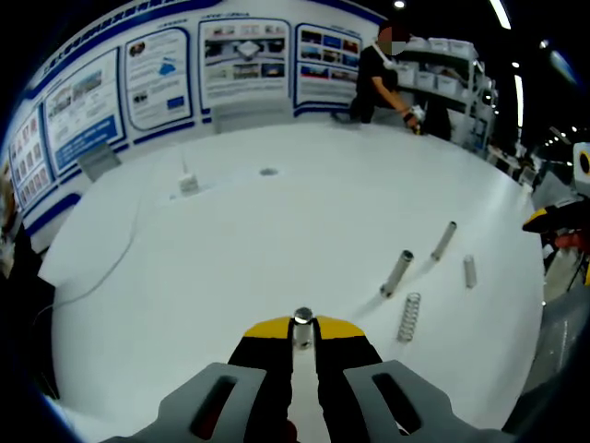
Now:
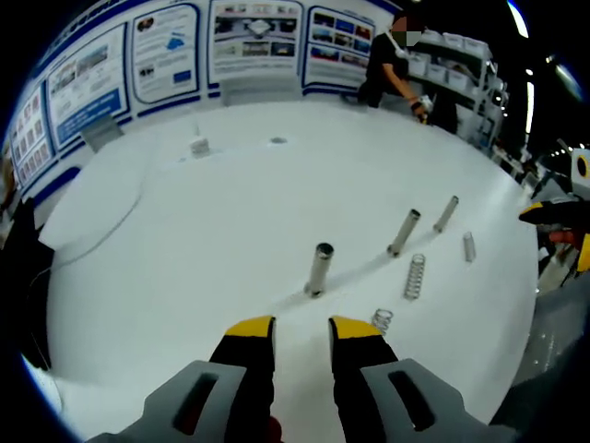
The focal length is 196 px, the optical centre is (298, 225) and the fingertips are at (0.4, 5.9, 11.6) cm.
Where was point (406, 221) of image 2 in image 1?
[398, 262]
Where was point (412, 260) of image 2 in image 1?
[408, 299]
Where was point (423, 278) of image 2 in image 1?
[419, 316]
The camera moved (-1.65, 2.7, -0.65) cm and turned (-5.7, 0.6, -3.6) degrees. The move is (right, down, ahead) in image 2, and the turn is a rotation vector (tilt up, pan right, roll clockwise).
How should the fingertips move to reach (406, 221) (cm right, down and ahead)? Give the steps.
Match in image 1: (398, 262)
Lens distortion: too large to triangulate
Depth ≈ 16.7 cm
Right of the camera ≈ 10.3 cm
Down from the camera ≈ -0.5 cm
Offset = (right, down, depth) - fingertips = (10.3, -0.5, 16.7) - (0.4, 5.9, 11.6) = (9.9, -6.4, 5.1) cm
Is that point where the fingertips would close? no
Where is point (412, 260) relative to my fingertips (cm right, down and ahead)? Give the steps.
Match in image 1: (408, 299)
Lens distortion: too large to triangulate
Depth ≈ 18.5 cm
Right of the camera ≈ 12.5 cm
Down from the camera ≈ 3.8 cm
Offset = (right, down, depth) - fingertips = (12.5, 3.8, 18.5) - (0.4, 5.9, 11.6) = (12.1, -2.1, 6.9) cm
Is that point where the fingertips would close? no
